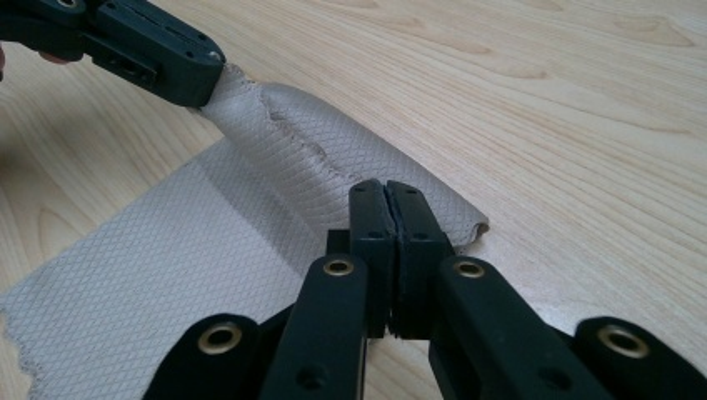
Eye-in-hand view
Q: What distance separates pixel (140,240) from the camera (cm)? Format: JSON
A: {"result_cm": 16.1}
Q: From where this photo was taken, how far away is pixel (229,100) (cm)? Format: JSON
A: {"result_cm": 13.9}
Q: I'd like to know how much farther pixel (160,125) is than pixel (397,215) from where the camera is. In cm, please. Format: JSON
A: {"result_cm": 11.7}
